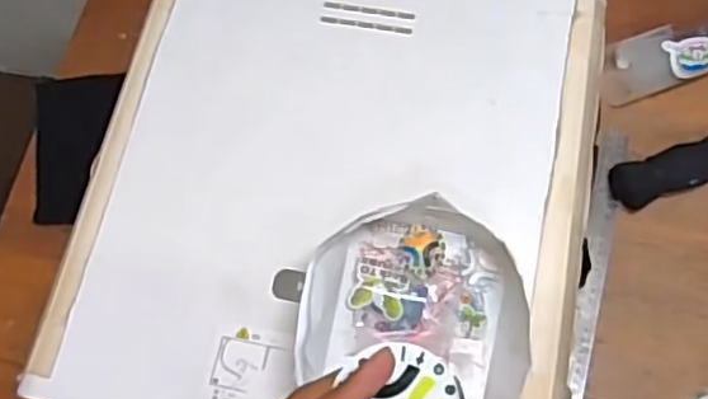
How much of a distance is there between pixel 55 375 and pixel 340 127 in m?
0.295

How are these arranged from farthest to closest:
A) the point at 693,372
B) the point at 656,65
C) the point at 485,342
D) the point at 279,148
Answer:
1. the point at 656,65
2. the point at 693,372
3. the point at 279,148
4. the point at 485,342

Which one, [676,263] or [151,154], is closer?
[151,154]

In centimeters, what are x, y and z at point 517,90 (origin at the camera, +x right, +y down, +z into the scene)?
(13.7, -9.1, 62.7)

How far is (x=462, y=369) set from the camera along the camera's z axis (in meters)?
0.547

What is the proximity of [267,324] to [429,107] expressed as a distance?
0.221 metres

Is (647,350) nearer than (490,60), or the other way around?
(490,60)

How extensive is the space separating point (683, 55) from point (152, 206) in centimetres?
54.6

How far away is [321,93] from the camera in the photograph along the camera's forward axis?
0.648 meters

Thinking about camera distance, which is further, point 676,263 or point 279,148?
point 676,263

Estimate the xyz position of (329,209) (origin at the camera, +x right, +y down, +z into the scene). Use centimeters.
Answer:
(-2.0, 0.7, 60.7)

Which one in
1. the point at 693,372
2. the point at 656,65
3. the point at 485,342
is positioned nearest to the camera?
the point at 485,342

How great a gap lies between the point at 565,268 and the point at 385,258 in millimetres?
139

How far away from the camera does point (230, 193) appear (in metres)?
0.623

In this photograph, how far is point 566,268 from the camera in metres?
0.581

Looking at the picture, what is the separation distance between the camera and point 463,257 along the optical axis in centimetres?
57.3

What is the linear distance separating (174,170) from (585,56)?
36.2 centimetres

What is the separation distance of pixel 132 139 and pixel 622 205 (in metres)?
0.480

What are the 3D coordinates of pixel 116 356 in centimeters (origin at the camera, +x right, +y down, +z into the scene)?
(-18.1, 11.8, 57.8)

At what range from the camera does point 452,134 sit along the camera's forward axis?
0.613m

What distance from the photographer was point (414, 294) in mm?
560

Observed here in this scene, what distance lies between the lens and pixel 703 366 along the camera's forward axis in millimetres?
701

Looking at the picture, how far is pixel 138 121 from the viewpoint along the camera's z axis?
64.8 cm
